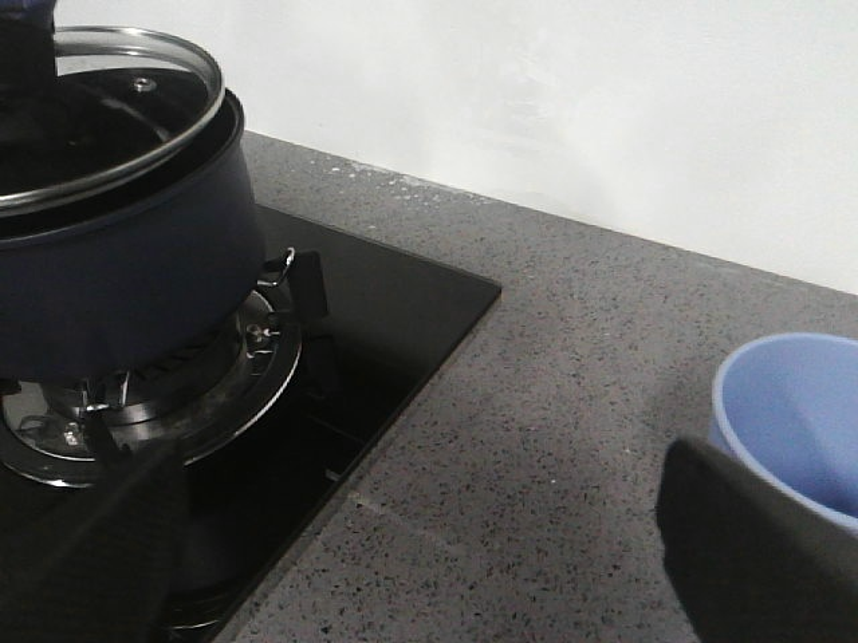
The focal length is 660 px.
- If the gripper was sweeping leftward in the camera view to line up with the pale blue ribbed cup near column 784, row 391 and stopped now, which describes its error, stopped short or overshot?
= overshot
- If the pale blue ribbed cup near column 784, row 391 were spun around to face directly toward the black hob near column 239, row 482, which side of the picture would it be facing, left or right?
= left
- If the hand sits mid-frame, which side of it, left or right, has less room to spare because of the black hob near column 239, row 482?
= left
